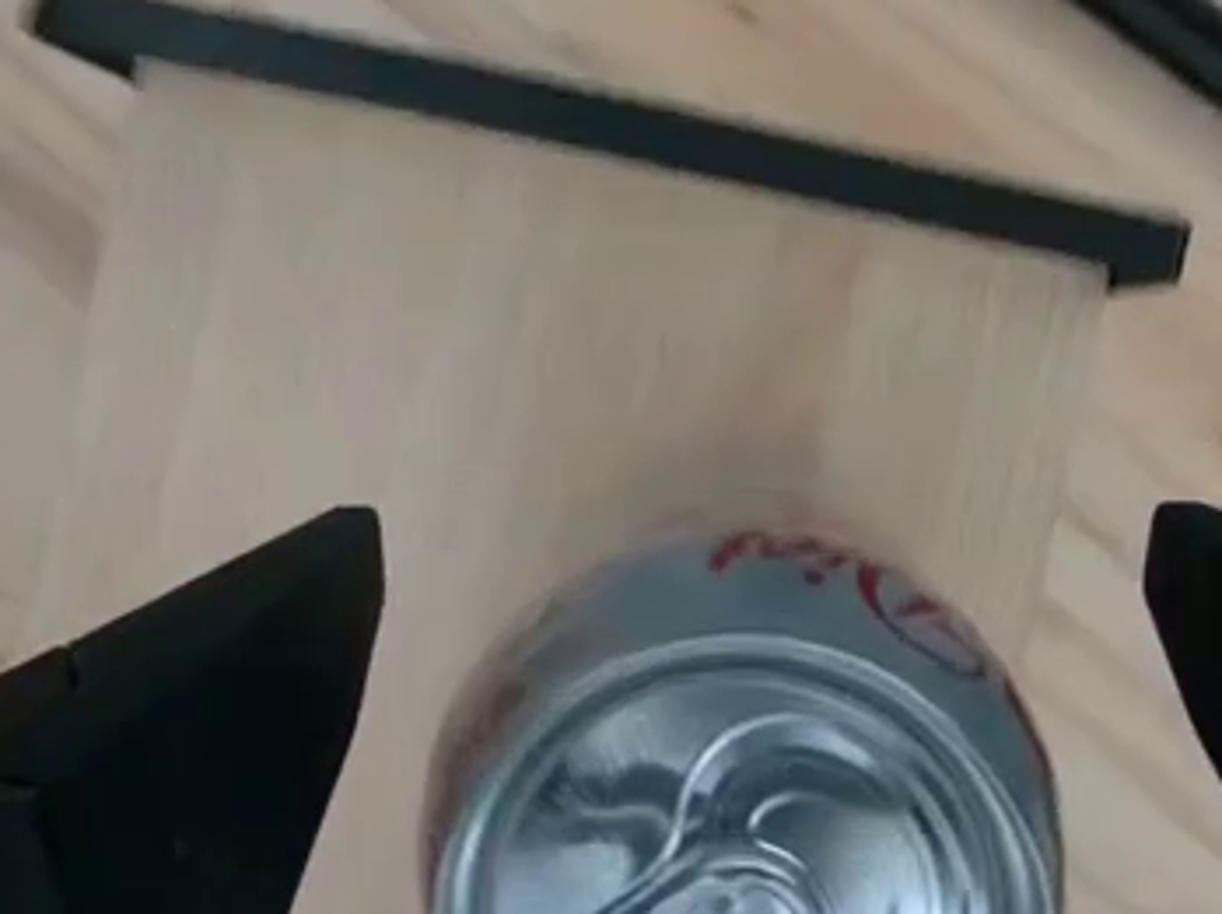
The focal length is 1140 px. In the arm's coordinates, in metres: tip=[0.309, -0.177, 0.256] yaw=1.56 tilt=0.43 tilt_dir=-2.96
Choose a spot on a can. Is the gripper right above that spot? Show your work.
Can: at (744, 768)
Spot straight below the gripper: (776, 482)
Gap right in the image: about -0.003 m
Gap up in the image: about -0.020 m
Image right, in the arm's axes = (cos(yaw), sin(yaw)) = (cos(1.56), sin(1.56)) = (0.011, 1.000)
Image up, in the arm's axes = (-sin(yaw), cos(yaw)) = (-1.000, 0.011)
Move = gap right * image right + gap up * image up = -0.003 * (0.011, 1.000) + (-0.020) * (-1.000, 0.011) = (0.020, -0.003) m
Target = tip + move = (0.309, -0.177) + (0.020, -0.003) = (0.329, -0.180) m
Distance to move = sqrt(0.020^2 + (-0.003)^2) = 0.02022 m
Lined up (within 0.02 m)? 0.02022 >= 0.02, so no
